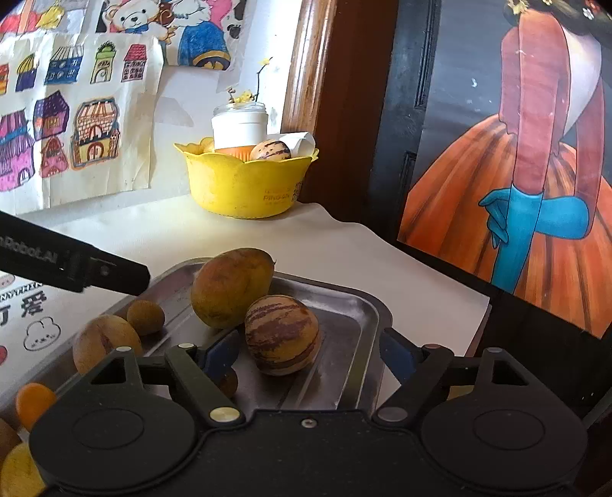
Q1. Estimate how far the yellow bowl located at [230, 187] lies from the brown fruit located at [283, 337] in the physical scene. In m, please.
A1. 0.250 m

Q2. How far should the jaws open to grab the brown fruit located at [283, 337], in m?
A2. 0.041 m

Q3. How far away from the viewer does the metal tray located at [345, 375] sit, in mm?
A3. 172 mm

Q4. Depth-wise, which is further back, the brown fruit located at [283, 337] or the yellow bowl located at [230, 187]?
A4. the yellow bowl

